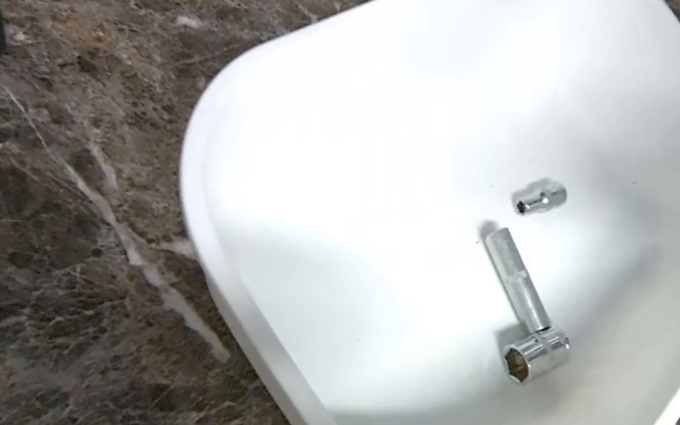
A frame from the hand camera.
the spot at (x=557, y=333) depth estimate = 0.225 metres
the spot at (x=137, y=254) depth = 0.203 metres
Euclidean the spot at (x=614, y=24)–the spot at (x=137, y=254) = 0.234 metres
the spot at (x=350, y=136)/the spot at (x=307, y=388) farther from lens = the spot at (x=350, y=136)
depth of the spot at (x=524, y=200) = 0.258 metres
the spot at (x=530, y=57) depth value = 0.295 metres
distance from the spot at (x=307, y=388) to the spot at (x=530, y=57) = 0.229 metres
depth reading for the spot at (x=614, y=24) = 0.260 metres
